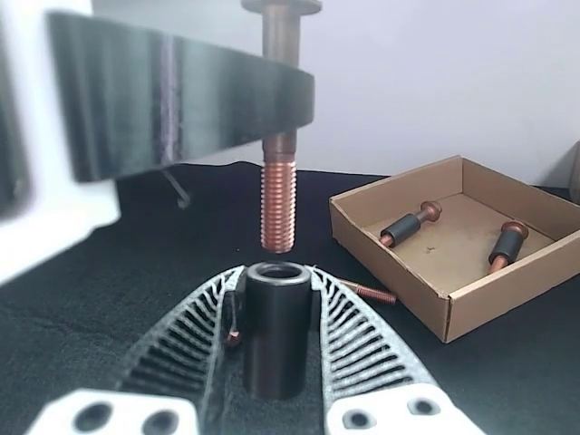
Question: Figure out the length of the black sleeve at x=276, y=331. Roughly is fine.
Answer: 4 cm

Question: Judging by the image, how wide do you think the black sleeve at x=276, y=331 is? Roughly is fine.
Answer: 2 cm

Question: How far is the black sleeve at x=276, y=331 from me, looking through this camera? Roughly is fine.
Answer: 12 cm

